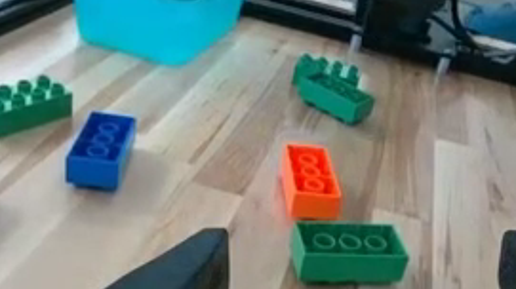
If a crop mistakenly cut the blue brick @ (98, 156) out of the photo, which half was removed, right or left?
left
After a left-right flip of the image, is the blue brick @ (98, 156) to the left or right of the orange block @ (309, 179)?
right
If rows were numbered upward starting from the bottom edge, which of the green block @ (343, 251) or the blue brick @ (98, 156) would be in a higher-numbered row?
the blue brick
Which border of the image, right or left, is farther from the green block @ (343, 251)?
left
